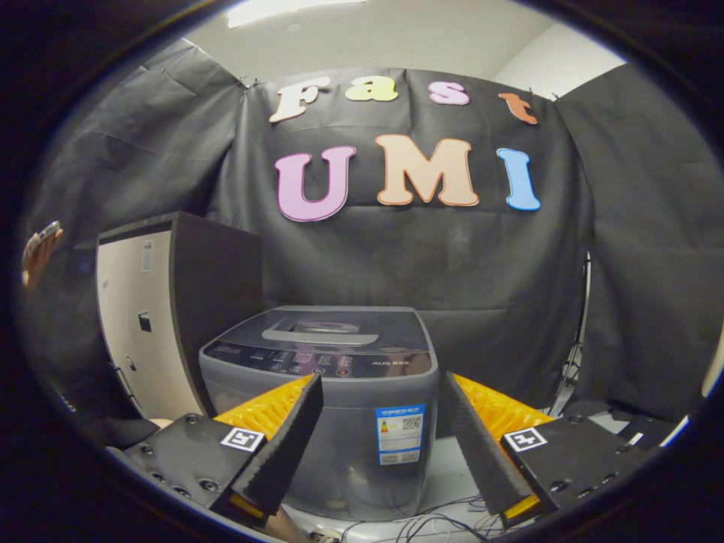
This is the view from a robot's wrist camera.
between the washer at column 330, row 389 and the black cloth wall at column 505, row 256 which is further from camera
black cloth wall
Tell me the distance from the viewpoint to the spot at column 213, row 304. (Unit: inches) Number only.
15.7
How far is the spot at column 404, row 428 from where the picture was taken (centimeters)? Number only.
24.8
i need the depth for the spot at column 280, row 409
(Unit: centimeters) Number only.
10.2
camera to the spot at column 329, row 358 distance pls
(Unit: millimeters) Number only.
335
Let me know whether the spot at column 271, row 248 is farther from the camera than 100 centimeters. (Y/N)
N
